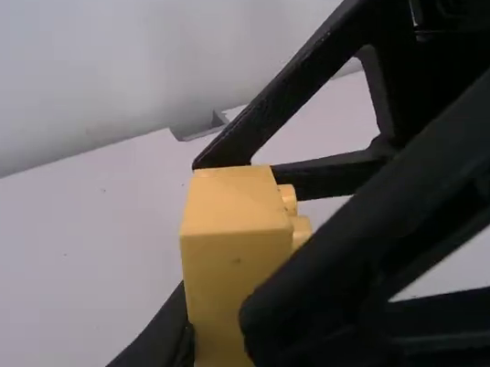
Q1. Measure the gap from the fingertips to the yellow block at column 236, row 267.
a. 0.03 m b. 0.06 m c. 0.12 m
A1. a.

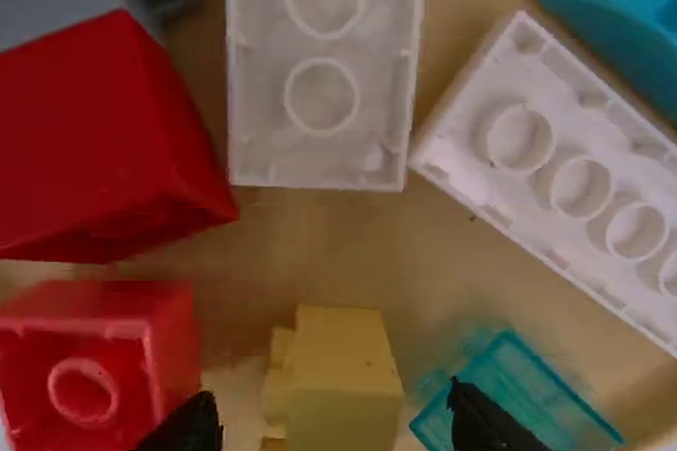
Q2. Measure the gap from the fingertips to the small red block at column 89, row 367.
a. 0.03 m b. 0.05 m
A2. b.

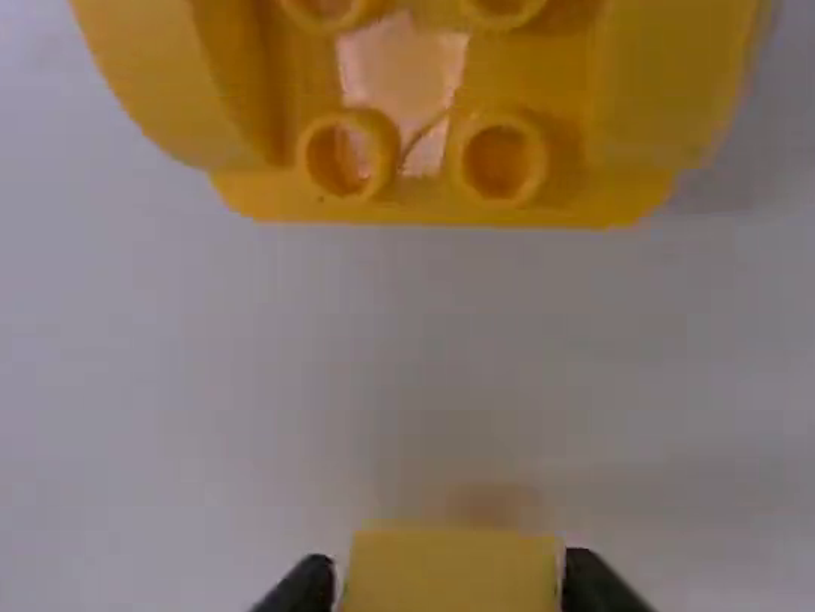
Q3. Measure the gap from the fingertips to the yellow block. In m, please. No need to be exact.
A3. 0.01 m

